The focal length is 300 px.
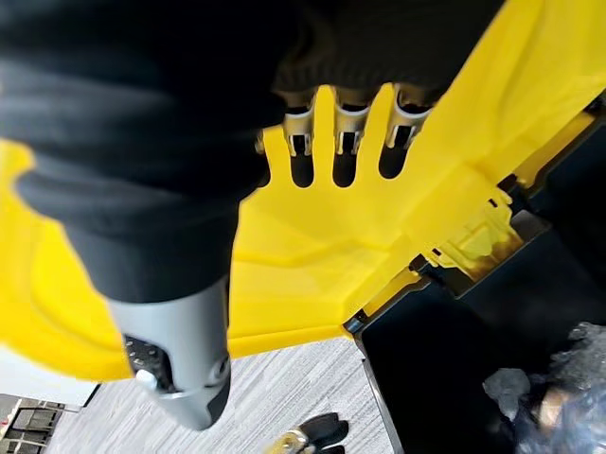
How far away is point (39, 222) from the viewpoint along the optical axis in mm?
156

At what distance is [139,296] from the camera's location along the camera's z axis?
71mm

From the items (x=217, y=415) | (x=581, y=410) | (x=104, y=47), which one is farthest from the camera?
(x=581, y=410)

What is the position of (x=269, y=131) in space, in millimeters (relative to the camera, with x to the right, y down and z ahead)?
(-11, -64, 174)

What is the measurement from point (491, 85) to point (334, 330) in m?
0.272

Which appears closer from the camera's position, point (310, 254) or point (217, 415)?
point (217, 415)

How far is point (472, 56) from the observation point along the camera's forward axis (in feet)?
0.621

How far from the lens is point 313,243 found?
0.836ft

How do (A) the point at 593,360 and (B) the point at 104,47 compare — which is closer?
(B) the point at 104,47

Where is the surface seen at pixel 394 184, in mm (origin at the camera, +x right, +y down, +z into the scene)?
(87, -47, 246)

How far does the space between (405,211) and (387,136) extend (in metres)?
0.142

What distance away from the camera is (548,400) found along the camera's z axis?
334 millimetres

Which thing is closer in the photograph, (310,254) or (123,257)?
(123,257)

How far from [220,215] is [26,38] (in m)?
0.038

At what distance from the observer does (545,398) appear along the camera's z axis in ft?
1.106

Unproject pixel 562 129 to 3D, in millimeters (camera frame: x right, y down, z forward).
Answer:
(237, -97, 257)

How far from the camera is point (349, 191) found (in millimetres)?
228

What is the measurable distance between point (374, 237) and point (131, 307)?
0.243 m

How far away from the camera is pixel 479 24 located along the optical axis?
0.197ft

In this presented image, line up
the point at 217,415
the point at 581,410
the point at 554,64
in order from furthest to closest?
the point at 581,410
the point at 554,64
the point at 217,415

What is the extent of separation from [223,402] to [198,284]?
49 mm

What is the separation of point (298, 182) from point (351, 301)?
21.1 centimetres

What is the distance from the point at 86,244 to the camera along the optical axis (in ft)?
0.210
